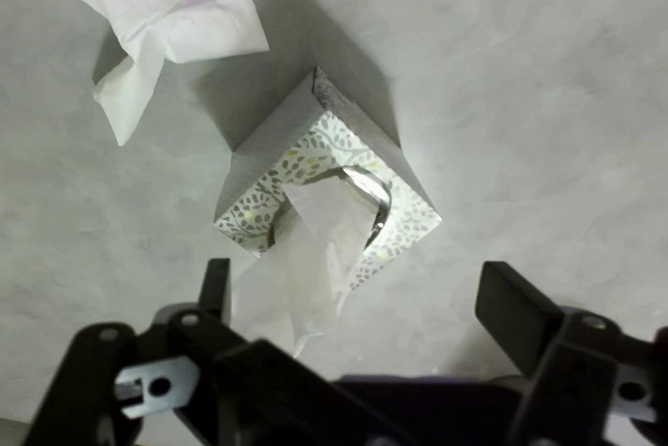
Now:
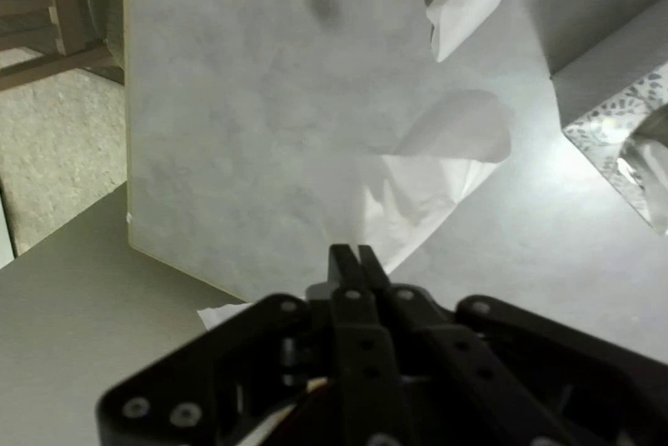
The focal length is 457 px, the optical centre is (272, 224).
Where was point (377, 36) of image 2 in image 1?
[55, 118]
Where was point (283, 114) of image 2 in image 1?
out of view
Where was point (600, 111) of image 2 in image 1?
[239, 206]
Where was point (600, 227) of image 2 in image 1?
hidden
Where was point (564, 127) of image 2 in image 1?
[215, 221]
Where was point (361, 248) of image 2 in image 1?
on the gripper
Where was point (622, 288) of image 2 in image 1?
[346, 334]
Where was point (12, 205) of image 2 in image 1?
out of view
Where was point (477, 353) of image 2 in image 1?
on the gripper
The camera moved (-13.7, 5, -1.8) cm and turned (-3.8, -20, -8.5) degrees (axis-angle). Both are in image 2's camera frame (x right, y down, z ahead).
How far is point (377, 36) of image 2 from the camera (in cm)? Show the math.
In image 1: (55, 118)
Lens distortion: small
Corrected for the turn = (55, 118) rotated by (3.8, 20, 8.5) degrees = (244, 79)
Shift in x = 244 - 377 = -133 px
Pixels from centre = 244 - 272 = -28 px
Depth = (focal length * move right - pixels from centre * move ahead) / shift = (457 * (-13.7) - (-28) * (-1.8)) / (-133) = (-6260.9 - 50.4) / (-133) = -6311.3 / (-133) = 47.5 cm
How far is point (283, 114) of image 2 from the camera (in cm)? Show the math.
In image 1: out of view, so can't triangulate
Depth ~ 57.0 cm
